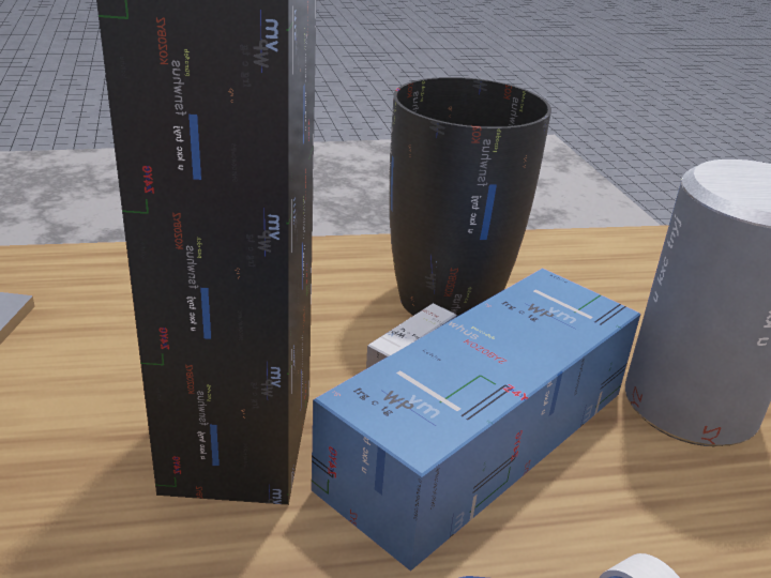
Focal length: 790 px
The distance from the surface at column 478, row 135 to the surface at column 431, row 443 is 15.8 cm.
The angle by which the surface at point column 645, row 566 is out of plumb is 71°.
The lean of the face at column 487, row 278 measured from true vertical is 9°.
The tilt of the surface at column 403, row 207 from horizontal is 86°.
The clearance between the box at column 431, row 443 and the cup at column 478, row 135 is 2.2 cm.
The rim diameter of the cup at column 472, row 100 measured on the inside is 7.8 cm.
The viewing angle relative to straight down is 59°.
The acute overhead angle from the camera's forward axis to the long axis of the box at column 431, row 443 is 41°.
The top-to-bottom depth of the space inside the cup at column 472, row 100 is 11.8 cm.
